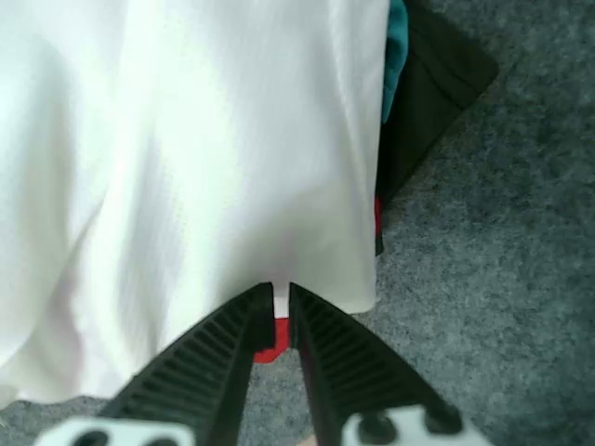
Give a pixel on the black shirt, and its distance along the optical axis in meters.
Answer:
(432,85), 0.142 meters

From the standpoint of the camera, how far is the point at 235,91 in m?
0.09

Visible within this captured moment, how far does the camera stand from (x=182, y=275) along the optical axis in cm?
10.2

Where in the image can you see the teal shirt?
(395, 56)

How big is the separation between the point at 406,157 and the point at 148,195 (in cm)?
9.4

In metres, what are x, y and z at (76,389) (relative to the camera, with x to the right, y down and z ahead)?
(-0.061, 0.046, 0.118)

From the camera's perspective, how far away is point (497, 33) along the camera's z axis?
5.81 inches

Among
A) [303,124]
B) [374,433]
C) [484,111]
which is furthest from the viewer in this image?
[484,111]

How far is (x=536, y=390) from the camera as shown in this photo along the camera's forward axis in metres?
0.18

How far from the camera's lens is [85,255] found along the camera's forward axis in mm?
92

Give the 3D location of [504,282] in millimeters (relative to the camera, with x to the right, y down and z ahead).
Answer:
(84, 24, 171)

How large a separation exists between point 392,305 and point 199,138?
11.9 cm

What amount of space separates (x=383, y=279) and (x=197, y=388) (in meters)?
0.11

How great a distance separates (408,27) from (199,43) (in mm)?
87

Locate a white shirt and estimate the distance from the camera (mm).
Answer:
(186, 140), 89 mm

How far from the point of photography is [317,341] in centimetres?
9.9

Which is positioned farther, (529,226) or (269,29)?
(529,226)

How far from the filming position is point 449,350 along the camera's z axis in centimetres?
17.9

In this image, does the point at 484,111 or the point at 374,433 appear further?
the point at 484,111

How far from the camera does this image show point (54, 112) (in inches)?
3.21
